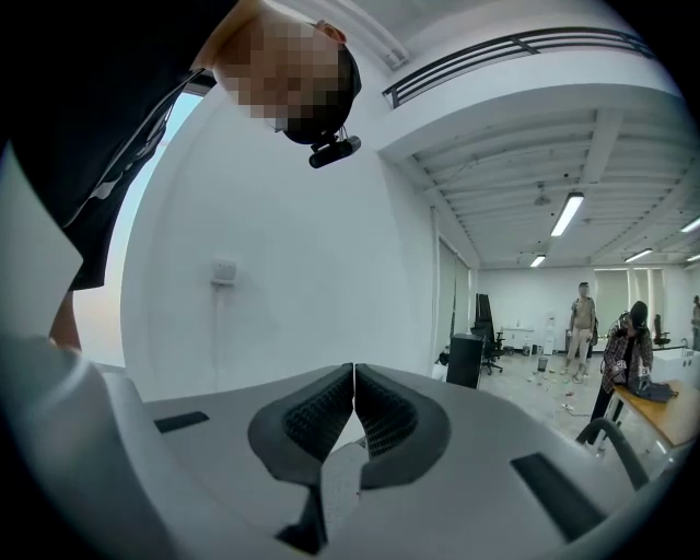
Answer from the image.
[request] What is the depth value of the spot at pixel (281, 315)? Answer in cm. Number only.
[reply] 66.7
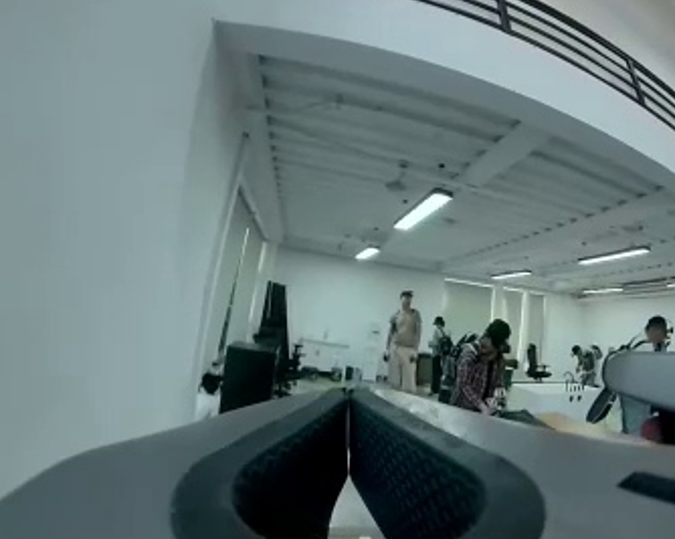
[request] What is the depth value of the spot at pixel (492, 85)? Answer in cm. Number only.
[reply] 129.6
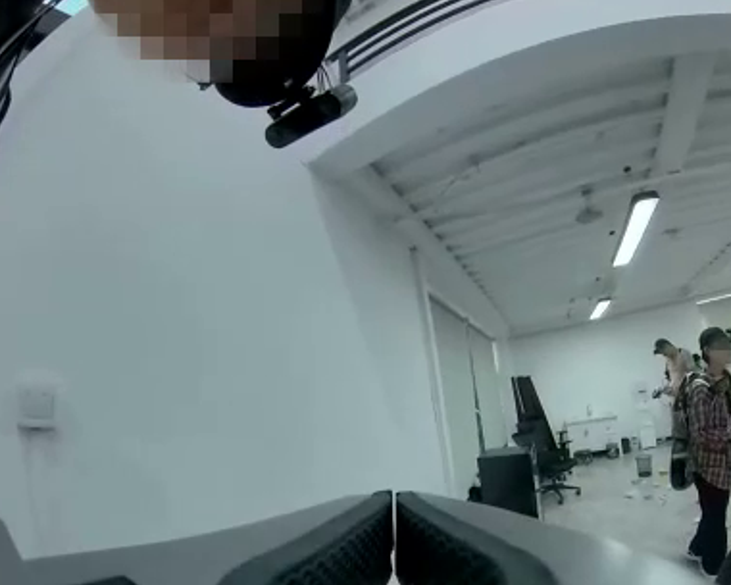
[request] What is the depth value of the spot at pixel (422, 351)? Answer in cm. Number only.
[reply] 193.5
